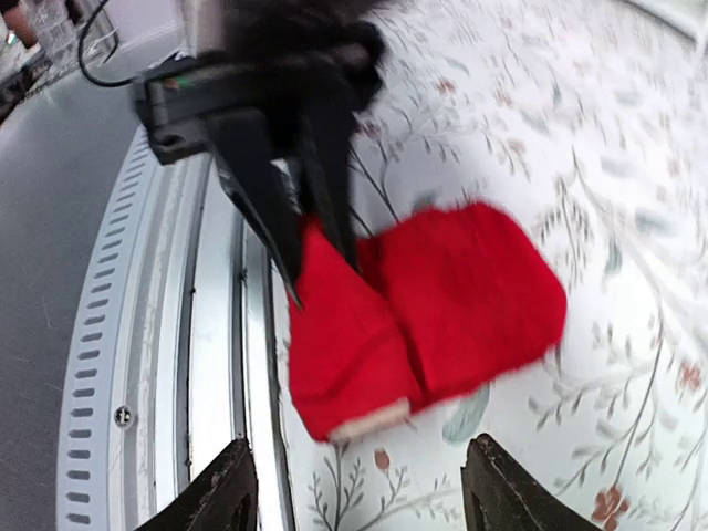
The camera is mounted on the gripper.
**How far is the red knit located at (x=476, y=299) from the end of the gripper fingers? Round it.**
Approximately 8 centimetres.

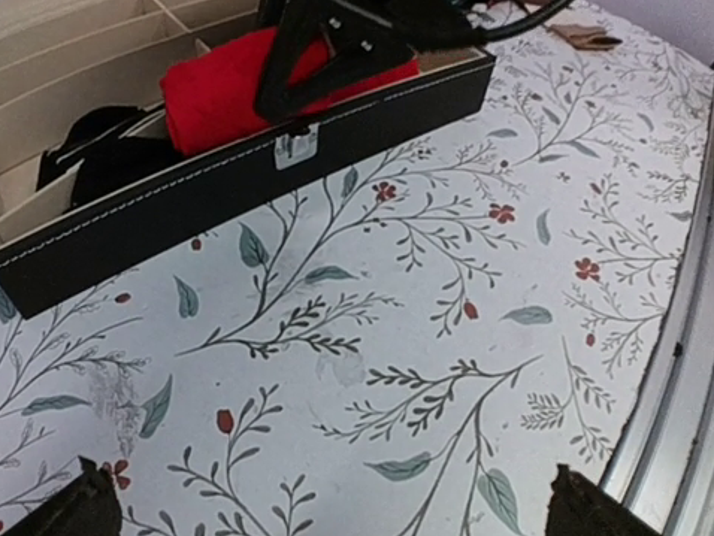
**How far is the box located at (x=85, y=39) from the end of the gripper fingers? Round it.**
Approximately 35 centimetres.

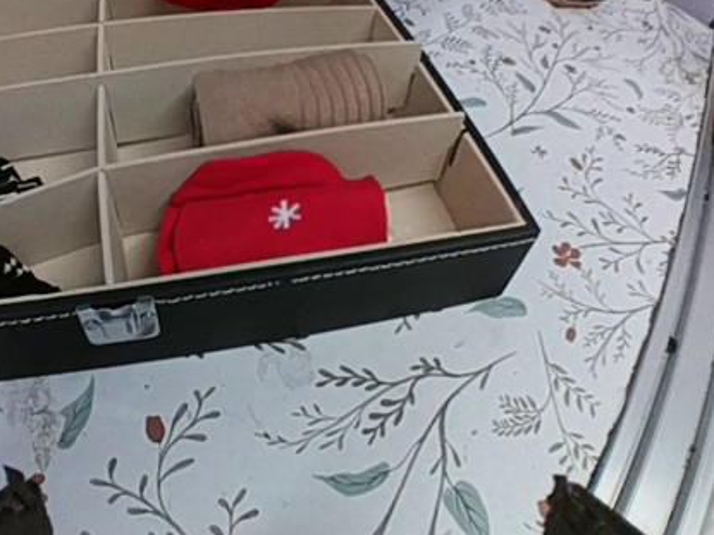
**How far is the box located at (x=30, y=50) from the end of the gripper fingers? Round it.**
Approximately 29 centimetres.

